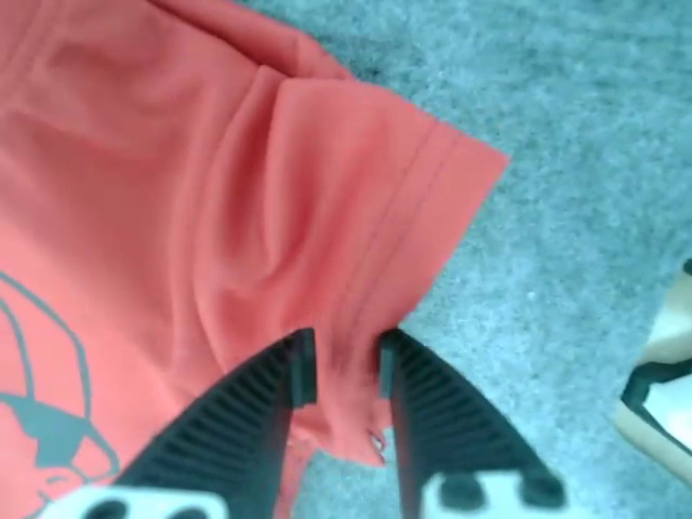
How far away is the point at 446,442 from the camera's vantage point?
0.089m

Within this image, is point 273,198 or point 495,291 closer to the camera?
point 273,198

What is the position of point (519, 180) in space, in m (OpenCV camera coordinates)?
(0.055, -0.025, 0.154)

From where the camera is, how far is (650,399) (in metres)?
0.177

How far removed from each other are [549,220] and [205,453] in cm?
12.4

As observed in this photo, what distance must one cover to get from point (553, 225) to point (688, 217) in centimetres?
4.2

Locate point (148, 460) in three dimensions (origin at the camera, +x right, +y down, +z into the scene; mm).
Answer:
(-34, 34, 84)

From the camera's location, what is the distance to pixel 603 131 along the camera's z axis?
0.489 feet

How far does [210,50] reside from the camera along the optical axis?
0.139 m

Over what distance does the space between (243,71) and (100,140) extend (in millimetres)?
50

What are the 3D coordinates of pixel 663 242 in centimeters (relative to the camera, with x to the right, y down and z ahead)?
(10.3, -0.6, 15.8)

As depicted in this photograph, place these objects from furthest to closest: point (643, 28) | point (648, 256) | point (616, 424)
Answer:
point (616, 424)
point (648, 256)
point (643, 28)

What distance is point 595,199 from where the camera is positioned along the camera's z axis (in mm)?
155

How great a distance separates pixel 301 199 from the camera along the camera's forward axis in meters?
0.143

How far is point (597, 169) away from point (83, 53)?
0.158 metres

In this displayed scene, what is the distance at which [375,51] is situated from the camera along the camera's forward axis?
0.144 meters

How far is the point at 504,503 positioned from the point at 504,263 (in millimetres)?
102

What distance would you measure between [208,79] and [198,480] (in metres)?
0.108

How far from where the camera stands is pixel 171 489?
0.079 metres

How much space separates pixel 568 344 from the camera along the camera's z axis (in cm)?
17.3

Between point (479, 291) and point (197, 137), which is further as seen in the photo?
point (479, 291)

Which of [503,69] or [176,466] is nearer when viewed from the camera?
[176,466]

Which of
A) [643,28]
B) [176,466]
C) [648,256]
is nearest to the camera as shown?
[176,466]
